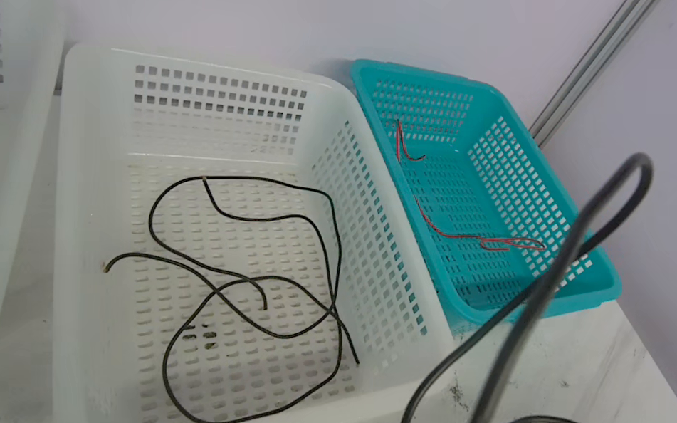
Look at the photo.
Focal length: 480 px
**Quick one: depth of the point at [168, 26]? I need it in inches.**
21.9

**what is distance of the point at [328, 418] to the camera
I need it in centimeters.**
32.0

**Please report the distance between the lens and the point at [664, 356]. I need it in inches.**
26.1

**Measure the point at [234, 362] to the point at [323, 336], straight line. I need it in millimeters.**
83

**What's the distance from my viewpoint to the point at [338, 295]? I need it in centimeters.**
49.7

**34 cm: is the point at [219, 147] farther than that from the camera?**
yes

